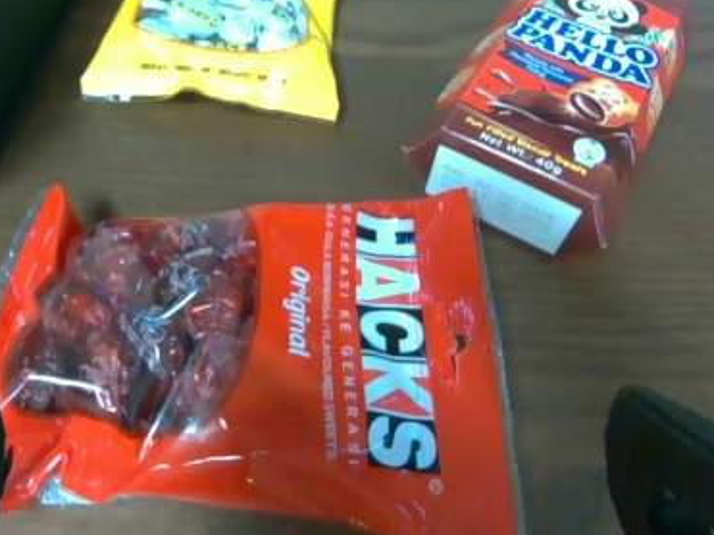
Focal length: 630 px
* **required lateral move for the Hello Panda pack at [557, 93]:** Right
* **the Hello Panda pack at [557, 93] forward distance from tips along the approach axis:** 0.16 meters
